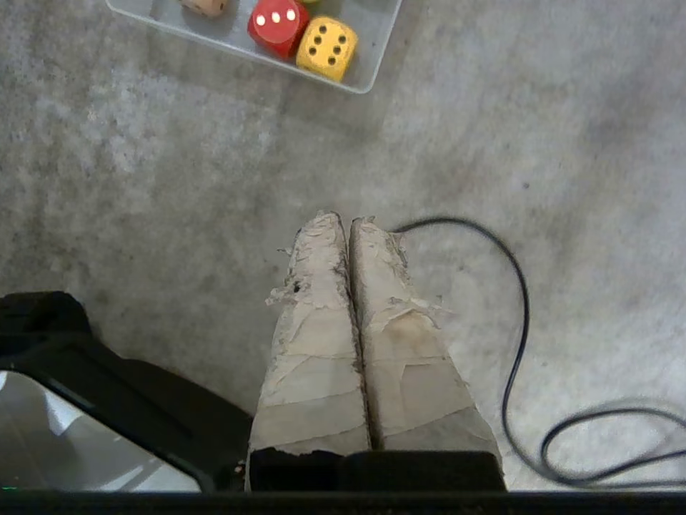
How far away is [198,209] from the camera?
0.512 meters

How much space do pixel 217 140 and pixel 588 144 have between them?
40.6 cm

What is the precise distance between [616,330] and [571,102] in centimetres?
27.2

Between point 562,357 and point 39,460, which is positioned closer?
point 39,460

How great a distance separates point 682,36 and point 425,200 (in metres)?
0.312

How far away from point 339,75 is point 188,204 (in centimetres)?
21.7

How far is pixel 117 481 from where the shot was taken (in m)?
0.310

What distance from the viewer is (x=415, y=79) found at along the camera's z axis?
498 millimetres

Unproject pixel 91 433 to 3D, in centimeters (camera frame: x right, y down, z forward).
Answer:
(-17.4, 12.2, 30.1)

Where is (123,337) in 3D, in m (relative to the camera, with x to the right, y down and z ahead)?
(-0.267, 0.098, 0.536)

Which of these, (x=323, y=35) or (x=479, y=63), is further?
(x=479, y=63)

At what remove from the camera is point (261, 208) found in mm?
515

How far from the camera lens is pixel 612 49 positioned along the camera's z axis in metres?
0.503

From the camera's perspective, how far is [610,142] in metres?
0.522

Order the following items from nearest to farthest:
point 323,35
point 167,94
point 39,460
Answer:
point 39,460 → point 323,35 → point 167,94

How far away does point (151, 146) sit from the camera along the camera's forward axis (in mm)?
497

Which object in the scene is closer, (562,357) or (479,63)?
(479,63)

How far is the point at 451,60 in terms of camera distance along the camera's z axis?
49.6cm

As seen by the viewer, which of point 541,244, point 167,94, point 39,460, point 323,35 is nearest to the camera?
point 39,460

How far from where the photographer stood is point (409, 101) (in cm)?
50.2

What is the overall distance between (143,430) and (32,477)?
0.081 metres

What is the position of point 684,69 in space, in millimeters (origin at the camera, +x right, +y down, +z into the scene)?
(359, -199, 512)

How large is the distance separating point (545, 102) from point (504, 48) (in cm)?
7.3
